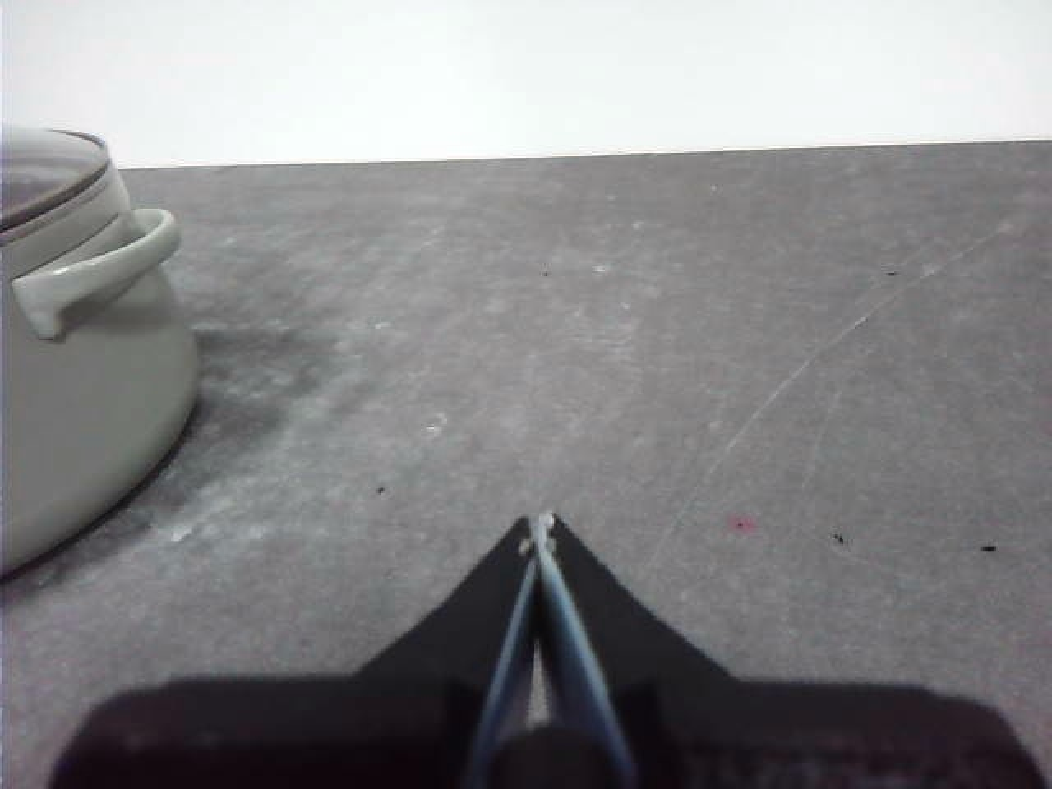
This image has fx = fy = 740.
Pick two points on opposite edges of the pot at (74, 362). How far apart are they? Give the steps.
True size ≈ 17.9 cm
Opposite edges: (99, 140), (99, 516)
Apparent size = 516 − 140 = 376 px
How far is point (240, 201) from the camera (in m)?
0.737
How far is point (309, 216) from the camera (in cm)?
68.0
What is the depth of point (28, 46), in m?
0.814
